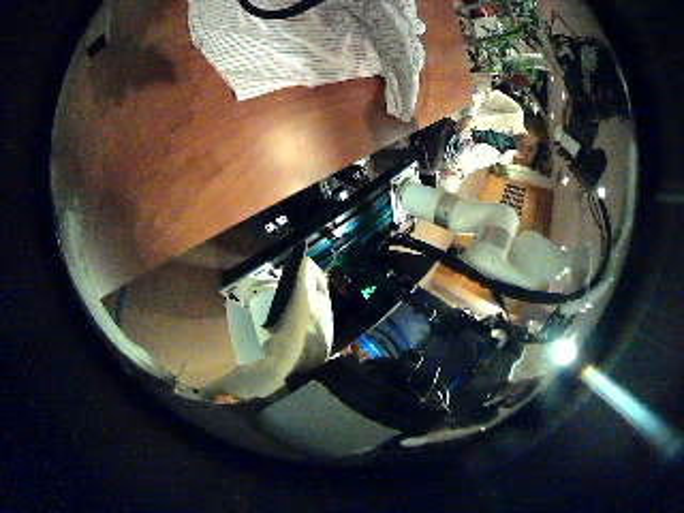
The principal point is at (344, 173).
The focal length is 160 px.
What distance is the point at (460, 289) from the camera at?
308.5 centimeters from the camera.

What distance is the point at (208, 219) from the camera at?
16.4 centimeters from the camera.

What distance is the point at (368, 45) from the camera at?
21.6 centimeters from the camera.

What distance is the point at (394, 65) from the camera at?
26.0 centimeters from the camera.

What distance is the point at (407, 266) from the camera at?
40.8 centimeters from the camera.

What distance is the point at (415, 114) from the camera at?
34.3 centimeters from the camera.

